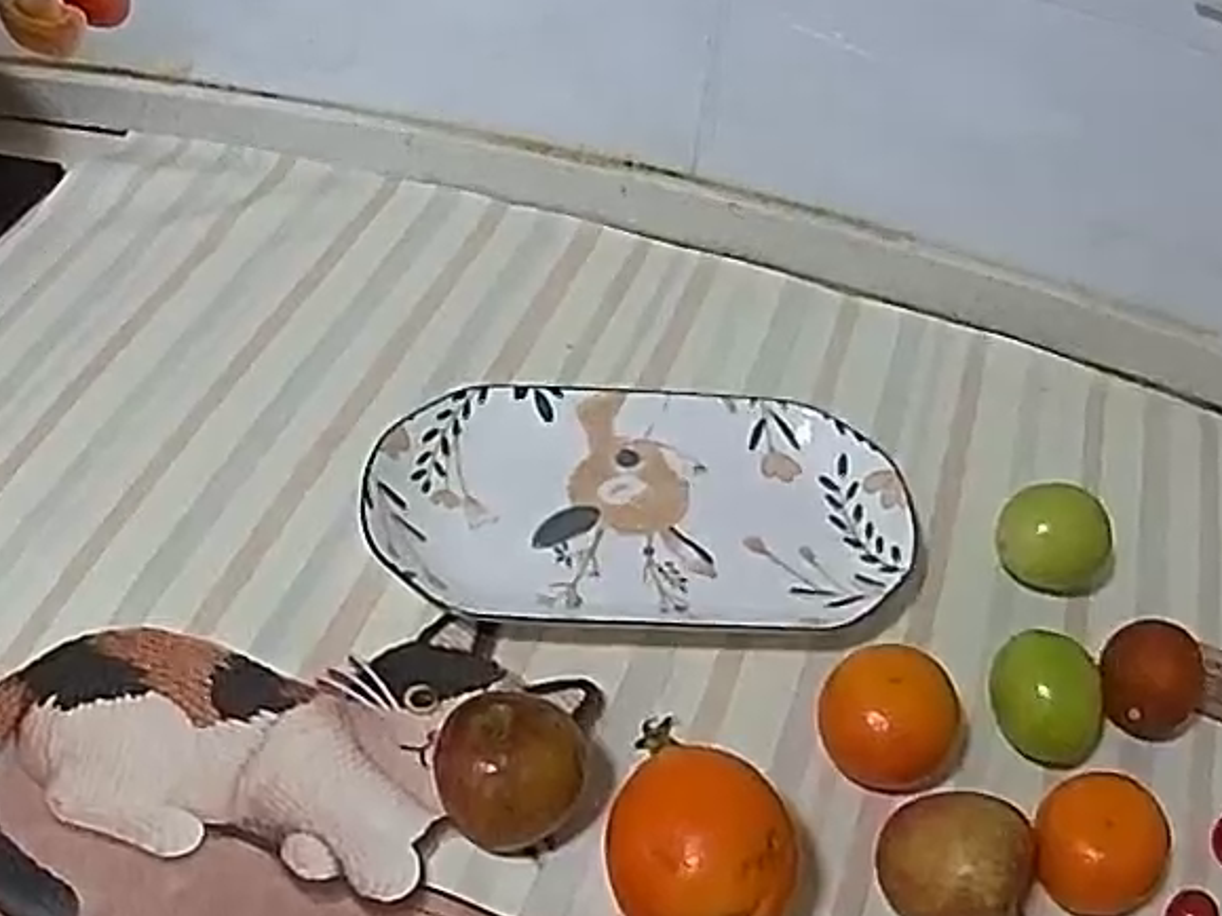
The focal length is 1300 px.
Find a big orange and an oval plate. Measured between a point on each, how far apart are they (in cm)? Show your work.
Big orange: pixel (701, 855), depth ≈ 47.2 cm
Oval plate: pixel (638, 507), depth ≈ 65.8 cm
Gap in the image plane ≈ 14.4 cm
Depth gap = 65.8 − 47.2 = 18.6 cm
Total distance = √(gap in the image plane² + depth gap²) = √(14.4² + 18.6²) = 23.5 cm
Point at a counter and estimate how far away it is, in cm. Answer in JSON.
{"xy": [269, 366], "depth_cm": 73.4}
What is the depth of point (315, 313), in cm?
76.4
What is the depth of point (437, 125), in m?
0.82
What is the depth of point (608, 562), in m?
0.64
